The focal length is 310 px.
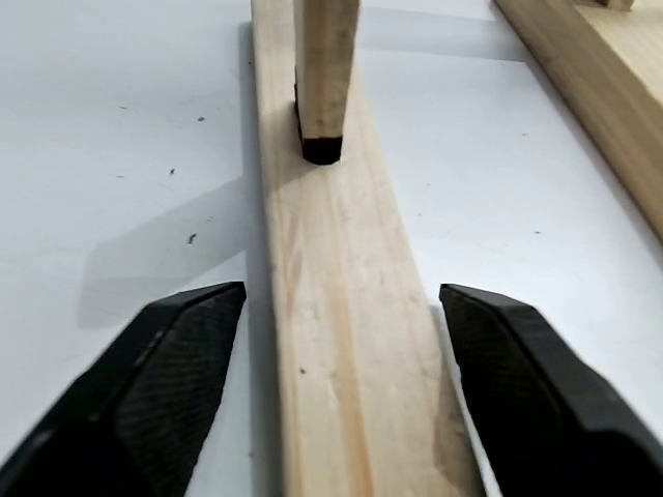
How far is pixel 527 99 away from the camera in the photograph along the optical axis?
0.149m

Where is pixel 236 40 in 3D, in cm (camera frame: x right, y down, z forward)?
(-5.0, -11.4, 15.5)

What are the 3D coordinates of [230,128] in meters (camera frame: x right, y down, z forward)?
(-0.044, -0.057, 0.127)

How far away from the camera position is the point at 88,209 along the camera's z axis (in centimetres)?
10.5

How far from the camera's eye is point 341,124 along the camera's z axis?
9.0cm

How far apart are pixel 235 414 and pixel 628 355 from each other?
0.371ft

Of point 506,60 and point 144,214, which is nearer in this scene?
point 144,214

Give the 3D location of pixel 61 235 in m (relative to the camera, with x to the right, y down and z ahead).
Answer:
(-0.088, -0.011, 0.100)

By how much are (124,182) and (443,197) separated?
115 mm

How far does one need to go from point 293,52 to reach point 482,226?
95 millimetres

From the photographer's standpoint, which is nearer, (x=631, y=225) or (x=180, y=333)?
(x=180, y=333)

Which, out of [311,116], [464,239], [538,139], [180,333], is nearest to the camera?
[180,333]

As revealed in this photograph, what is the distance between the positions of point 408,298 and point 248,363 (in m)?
0.048

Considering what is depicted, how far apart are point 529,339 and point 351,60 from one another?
0.073 m

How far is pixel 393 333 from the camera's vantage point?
3.03 inches

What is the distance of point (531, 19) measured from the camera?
0.165 meters

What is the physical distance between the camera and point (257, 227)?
108 millimetres

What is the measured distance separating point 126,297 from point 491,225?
0.121m

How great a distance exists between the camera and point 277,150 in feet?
0.322

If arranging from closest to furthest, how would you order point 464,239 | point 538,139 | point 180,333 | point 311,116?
point 180,333
point 311,116
point 464,239
point 538,139

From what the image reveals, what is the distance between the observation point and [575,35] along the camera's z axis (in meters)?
0.141

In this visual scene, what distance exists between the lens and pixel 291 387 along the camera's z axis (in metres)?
0.069
